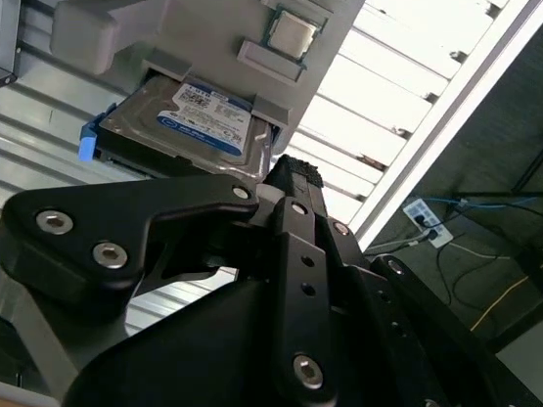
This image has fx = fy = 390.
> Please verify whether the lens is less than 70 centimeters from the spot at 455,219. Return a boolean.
false
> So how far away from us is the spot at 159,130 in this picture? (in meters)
0.234 meters
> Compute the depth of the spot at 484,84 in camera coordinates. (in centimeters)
34.3 centimeters
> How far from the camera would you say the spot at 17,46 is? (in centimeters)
33.7 centimeters
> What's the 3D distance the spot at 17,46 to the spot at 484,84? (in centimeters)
41.6 centimeters
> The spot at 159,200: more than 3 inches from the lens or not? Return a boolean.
true
